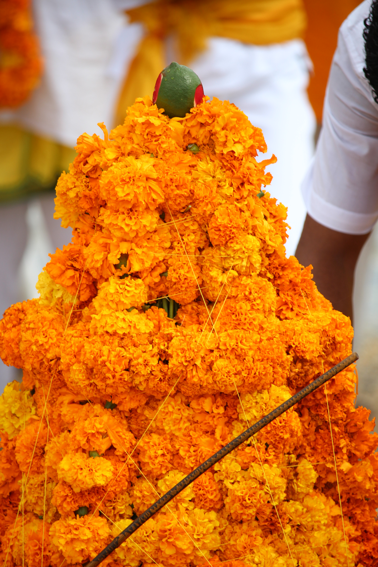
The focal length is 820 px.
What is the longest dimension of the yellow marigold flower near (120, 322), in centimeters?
5.8 cm
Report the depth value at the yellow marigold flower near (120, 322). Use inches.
30.6 in
